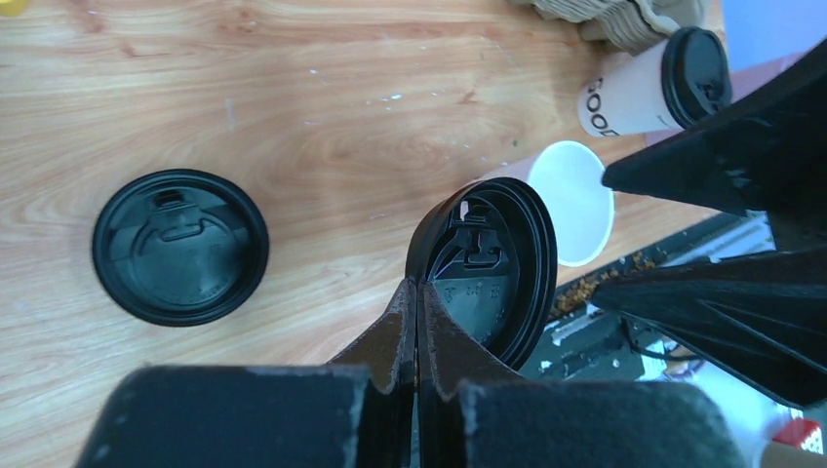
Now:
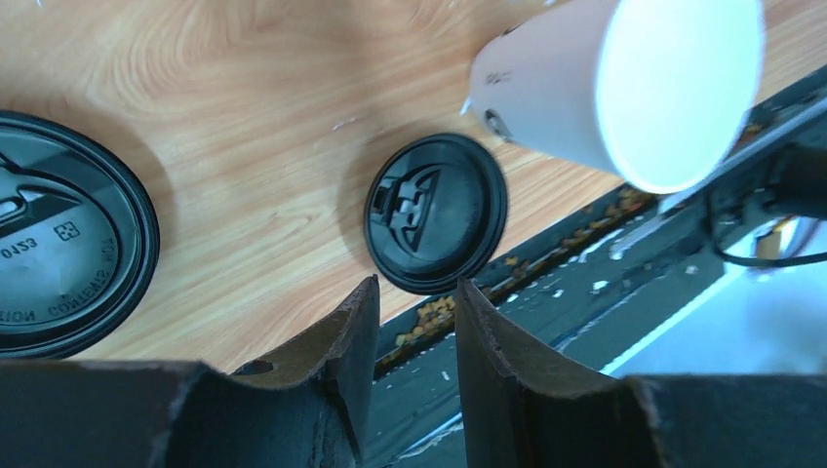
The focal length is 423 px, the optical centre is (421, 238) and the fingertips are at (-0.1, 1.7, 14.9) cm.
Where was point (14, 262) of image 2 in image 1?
[183, 261]
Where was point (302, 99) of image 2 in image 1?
[356, 198]
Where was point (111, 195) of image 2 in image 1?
[244, 233]
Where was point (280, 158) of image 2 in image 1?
[337, 231]
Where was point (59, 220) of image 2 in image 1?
[214, 242]
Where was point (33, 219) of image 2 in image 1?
[202, 238]
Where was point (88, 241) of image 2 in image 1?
[223, 258]
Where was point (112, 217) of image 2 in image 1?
[239, 247]
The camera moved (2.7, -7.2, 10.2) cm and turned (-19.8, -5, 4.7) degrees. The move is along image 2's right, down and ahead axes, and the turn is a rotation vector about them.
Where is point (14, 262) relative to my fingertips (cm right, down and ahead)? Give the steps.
In image 1: (183, 261)
Lens distortion: small
Corrected for the turn = (183, 261) rotated by (19.8, 5, -4.7) degrees = (219, 132)
Disparity in x = 219 - 14 = 205 px
Pixels from centre = 219 - 421 = -202 px
Depth = (focal length * move right - pixels from centre * move ahead) / disparity = (423 * 2.7 - (-202) * 10.2) / 205 = (1142.1 - (-2060.4)) / 205 = 3202.5 / 205 = 15.6 cm
Right of the camera ~ -15.2 cm
Down from the camera ~ 0.9 cm
Offset = (right, down, depth) - fingertips = (-15.2, 0.9, 15.6) - (-0.1, 1.7, 14.9) = (-15.1, -0.8, 0.7) cm
Between the fingers? no
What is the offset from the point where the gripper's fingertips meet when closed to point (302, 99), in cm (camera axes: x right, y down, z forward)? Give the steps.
In image 1: (356, 198)
Lens distortion: small
Corrected for the turn = (356, 198) rotated by (19.8, 5, -4.7) degrees = (380, 45)
Disparity in x = 380 - 302 = 78 px
Pixels from centre = 380 - 421 = -41 px
Depth = (focal length * move right - pixels from centre * move ahead) / disparity = (423 * 2.7 - (-41) * 10.2) / 78 = (1142.1 - (-418.2)) / 78 = 1560.3 / 78 = 20.0 cm
Right of the camera = (x - centre x) * depth / focal length = (302 - 421) * 20.0 / 423 = -5.6 cm
Down from the camera = (y - centre y) * depth / focal length = (99 - 238) * 20.0 / 423 = -6.6 cm
Offset = (right, down, depth) - fingertips = (-5.6, -6.6, 20.0) - (-0.1, 1.7, 14.9) = (-5.5, -8.3, 5.1) cm
Between the fingers? no
